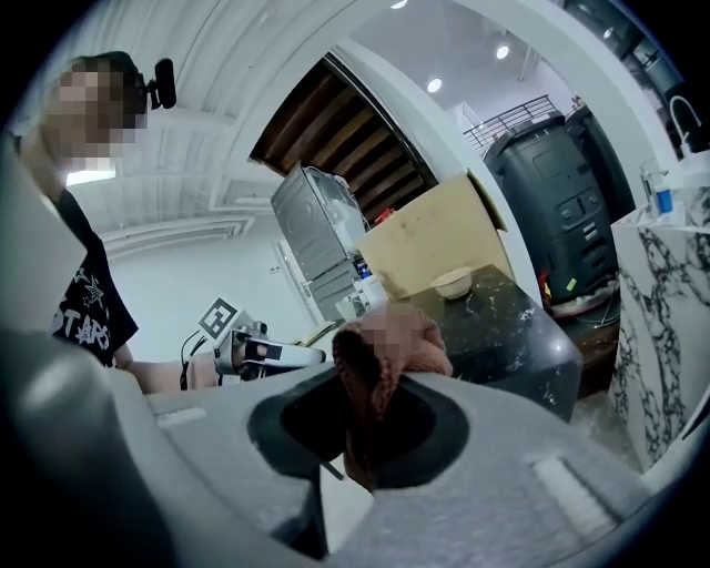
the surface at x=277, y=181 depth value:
2.0 m
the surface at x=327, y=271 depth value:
1.2 m
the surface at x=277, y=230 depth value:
3.1 m
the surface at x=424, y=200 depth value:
0.6 m
